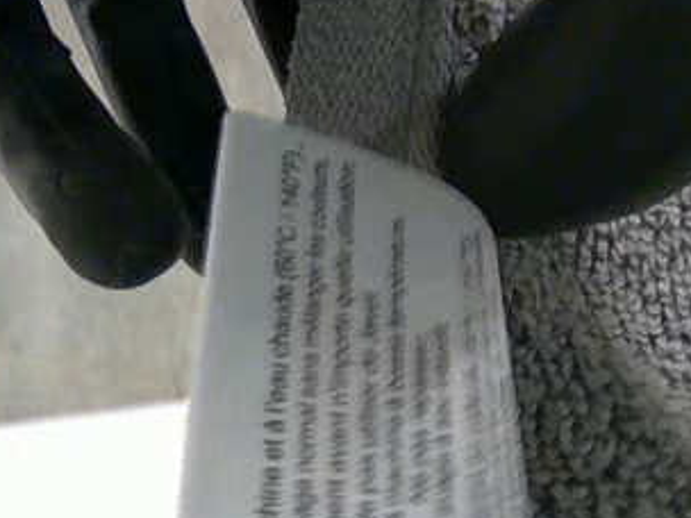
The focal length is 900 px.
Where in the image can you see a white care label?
(362, 439)

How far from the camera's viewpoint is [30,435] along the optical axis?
621mm

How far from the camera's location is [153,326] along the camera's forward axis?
0.660 metres

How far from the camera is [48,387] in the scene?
2.166 feet

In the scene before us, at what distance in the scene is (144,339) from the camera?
66.1cm
